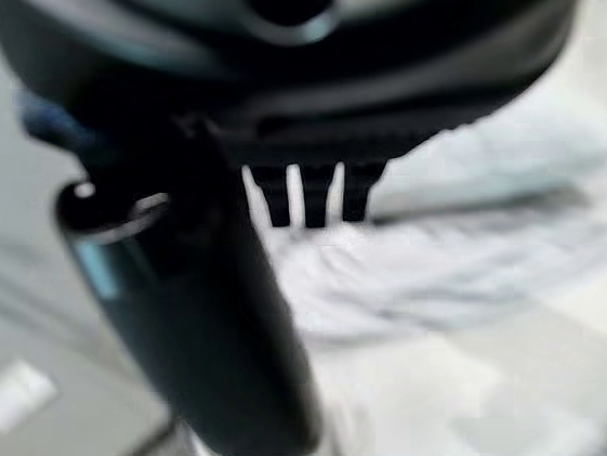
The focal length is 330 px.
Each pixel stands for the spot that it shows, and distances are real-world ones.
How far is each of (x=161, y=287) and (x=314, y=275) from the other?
1.091 feet

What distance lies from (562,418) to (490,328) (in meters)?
0.079

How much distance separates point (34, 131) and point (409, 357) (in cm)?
32.6

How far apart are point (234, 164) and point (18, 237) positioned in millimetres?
811

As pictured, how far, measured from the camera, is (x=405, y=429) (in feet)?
0.904

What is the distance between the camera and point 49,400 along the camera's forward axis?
0.749 meters

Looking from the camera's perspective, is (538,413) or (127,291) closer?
(127,291)

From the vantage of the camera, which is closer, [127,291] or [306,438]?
[127,291]

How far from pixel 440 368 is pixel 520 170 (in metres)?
0.204

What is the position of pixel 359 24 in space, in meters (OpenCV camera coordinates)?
(0.008, -0.028, 0.046)

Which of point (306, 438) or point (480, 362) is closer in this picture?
point (306, 438)

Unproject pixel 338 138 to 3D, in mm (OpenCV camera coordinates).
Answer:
(7, -18, 66)

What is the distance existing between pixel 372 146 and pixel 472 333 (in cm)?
28.9

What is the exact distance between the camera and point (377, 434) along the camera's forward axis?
28.4 cm

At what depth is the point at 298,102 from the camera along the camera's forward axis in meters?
0.055

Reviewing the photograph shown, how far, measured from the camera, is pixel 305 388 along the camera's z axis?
101mm

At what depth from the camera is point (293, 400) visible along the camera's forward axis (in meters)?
0.095

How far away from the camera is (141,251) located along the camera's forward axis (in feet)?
0.199

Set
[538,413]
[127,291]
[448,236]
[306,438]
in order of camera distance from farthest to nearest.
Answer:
[448,236] → [538,413] → [306,438] → [127,291]

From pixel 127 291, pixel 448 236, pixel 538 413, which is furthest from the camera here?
pixel 448 236

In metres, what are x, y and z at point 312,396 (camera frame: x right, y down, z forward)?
(0.003, 0.056, 0.106)

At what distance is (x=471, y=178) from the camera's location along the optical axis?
335 millimetres

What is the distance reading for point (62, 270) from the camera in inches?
27.53
